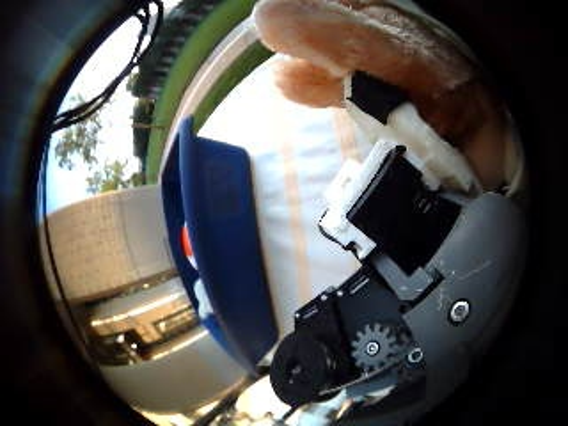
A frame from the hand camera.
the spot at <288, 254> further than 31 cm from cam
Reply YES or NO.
NO
